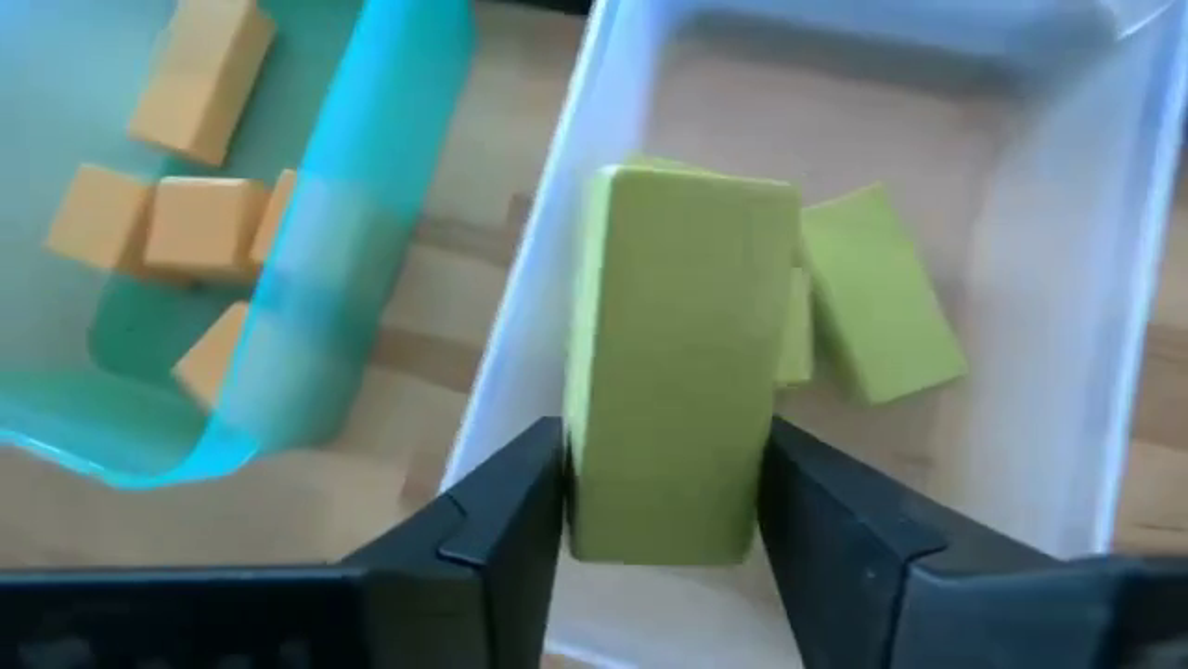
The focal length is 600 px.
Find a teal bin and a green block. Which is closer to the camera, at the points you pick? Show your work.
Teal bin: pixel (361, 82), depth ≈ 15.8 cm
Green block: pixel (691, 240), depth ≈ 8.3 cm
Compare the depths: 8.3 < 15.8
Closer: green block
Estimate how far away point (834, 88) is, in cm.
20.2
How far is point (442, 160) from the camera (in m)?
0.22
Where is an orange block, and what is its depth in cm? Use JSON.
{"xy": [219, 34], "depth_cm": 21.7}
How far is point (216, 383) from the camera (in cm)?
18.0
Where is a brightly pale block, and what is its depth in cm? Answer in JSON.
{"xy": [205, 365], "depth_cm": 18.2}
